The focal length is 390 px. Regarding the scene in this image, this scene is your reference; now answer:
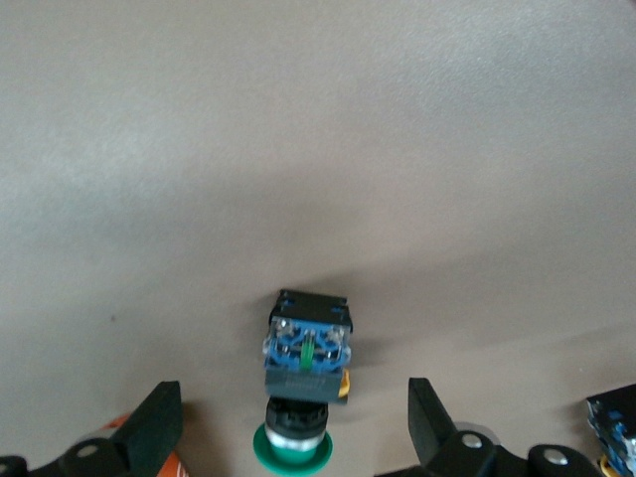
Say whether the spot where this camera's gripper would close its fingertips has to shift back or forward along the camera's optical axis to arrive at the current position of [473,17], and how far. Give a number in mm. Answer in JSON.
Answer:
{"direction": "back", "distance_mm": 18}

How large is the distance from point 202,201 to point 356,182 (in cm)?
6.8

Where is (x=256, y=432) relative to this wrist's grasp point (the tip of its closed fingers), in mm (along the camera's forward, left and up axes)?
(23, 21, -31)

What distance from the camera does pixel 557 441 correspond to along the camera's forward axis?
0.672 feet

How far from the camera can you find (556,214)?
16.8 cm

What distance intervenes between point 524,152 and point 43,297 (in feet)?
0.750

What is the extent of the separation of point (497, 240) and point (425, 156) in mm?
51

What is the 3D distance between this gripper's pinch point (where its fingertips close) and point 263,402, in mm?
47

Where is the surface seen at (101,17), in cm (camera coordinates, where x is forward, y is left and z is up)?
(14.7, 8.5, 8.7)

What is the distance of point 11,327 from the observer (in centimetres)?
18.8

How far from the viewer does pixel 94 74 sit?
0.503ft

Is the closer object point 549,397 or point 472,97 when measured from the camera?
point 472,97

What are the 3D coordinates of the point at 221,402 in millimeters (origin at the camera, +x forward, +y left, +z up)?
(200, 52, -84)

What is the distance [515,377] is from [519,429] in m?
0.034

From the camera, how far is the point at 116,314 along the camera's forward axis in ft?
0.608

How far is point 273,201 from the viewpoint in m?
0.168

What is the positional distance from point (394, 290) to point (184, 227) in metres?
0.100

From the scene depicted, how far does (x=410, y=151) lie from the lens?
0.161 m

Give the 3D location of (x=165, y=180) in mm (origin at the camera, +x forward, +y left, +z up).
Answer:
(166, 67, 27)

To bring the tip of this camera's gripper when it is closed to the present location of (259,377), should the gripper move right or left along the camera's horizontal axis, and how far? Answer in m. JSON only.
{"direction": "left", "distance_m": 0.021}

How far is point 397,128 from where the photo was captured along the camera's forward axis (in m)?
0.158

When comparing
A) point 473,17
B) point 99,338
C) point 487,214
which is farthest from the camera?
point 99,338

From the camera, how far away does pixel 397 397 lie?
19.8 centimetres

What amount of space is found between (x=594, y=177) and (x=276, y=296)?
149 mm

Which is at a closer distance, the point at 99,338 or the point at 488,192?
the point at 488,192

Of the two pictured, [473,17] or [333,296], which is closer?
[473,17]

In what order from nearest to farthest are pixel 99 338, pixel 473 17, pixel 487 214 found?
pixel 473 17 → pixel 487 214 → pixel 99 338
